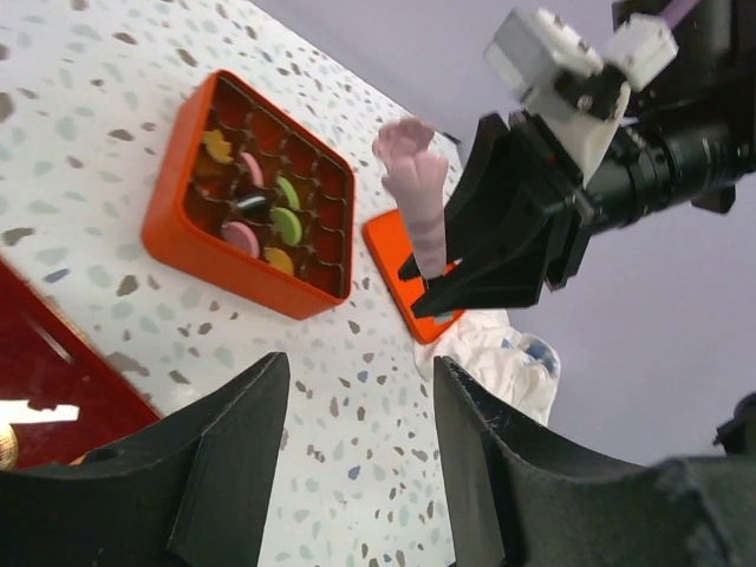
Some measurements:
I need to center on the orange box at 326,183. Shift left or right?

left

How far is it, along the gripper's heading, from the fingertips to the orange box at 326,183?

34.7cm

